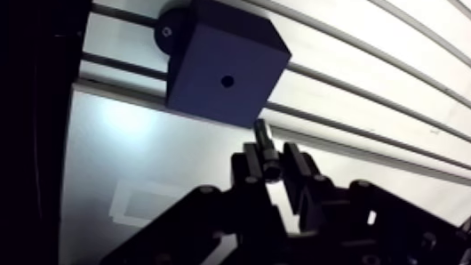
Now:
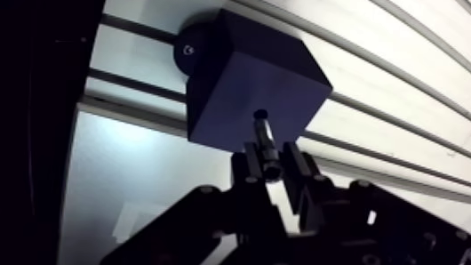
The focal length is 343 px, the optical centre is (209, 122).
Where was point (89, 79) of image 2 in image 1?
[83, 62]
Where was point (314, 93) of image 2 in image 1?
[275, 62]
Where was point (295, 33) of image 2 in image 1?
[263, 13]
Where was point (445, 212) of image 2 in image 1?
[435, 192]
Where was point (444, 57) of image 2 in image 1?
[415, 33]
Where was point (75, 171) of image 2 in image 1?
[72, 149]
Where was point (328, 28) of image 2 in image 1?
[294, 8]
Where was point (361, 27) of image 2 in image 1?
[326, 6]
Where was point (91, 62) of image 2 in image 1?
[84, 47]
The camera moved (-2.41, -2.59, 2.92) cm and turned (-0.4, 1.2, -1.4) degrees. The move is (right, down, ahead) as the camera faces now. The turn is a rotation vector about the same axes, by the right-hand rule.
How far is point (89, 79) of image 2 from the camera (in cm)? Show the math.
In image 1: (83, 62)
Lens distortion: too large to triangulate
Depth ≈ 27.5 cm
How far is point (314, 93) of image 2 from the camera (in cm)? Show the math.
In image 1: (275, 62)
Lens distortion: small
With the camera's turn undone = (275, 62) rotated by (0.4, -1.2, 1.4) degrees = (269, 61)
Shift in x = 269 − 314 = -45 px
Pixels from centre = 269 − 209 = 60 px
Depth = (focal length × move right − pixels from centre × move ahead) ÷ shift = (343 × (-2.41) − 60 × 2.92) ÷ (-45) = (-826.63 − 175.2) ÷ (-45) = -1001.83 ÷ (-45) = 22.3 cm
